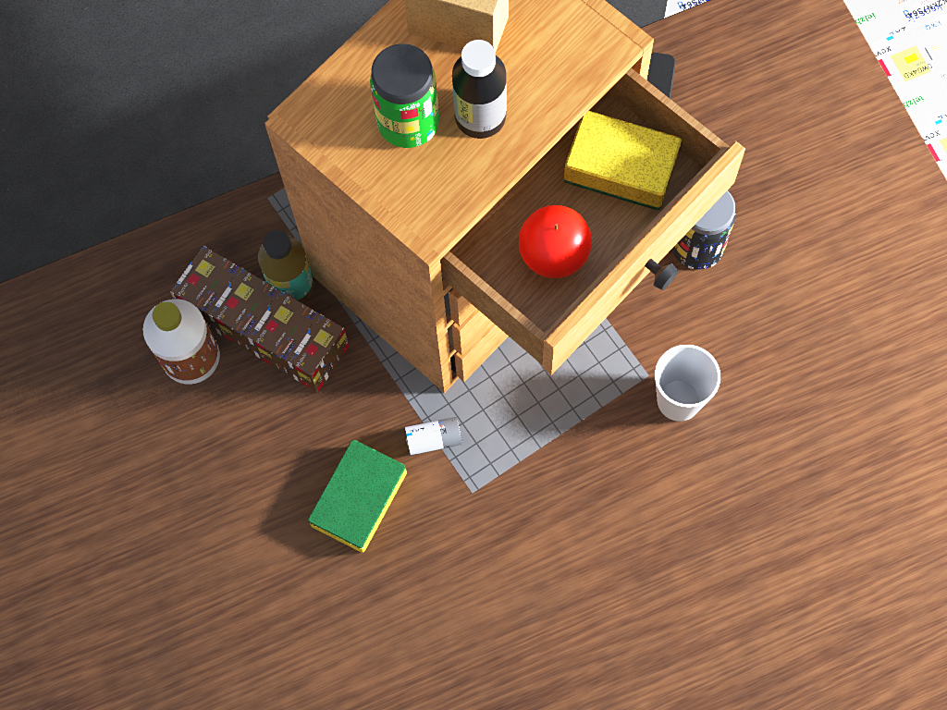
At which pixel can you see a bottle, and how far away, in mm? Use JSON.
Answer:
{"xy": [286, 265], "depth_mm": 1843}

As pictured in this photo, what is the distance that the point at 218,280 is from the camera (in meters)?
1.883

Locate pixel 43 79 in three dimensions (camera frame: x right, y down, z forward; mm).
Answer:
(-585, -374, 2213)

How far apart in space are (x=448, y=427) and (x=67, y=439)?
448 mm

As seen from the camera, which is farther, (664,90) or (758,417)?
(664,90)

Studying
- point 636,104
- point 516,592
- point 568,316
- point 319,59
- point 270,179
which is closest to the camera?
point 568,316

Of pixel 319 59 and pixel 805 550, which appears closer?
pixel 805 550

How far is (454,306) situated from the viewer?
5.430 feet

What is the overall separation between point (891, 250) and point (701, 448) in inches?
13.40

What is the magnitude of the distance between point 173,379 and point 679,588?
63.6cm

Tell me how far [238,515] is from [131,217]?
0.961 m

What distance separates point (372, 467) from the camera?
1849mm

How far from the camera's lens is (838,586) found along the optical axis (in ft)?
5.995

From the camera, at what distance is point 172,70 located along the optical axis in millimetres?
2327

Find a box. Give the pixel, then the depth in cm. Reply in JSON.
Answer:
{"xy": [263, 319], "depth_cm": 186.7}

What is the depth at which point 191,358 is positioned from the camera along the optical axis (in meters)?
1.838

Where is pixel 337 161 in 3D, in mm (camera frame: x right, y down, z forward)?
(-130, -184, 1549)

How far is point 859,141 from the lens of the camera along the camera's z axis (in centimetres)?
199.6

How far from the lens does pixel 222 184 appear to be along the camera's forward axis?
8.890 ft
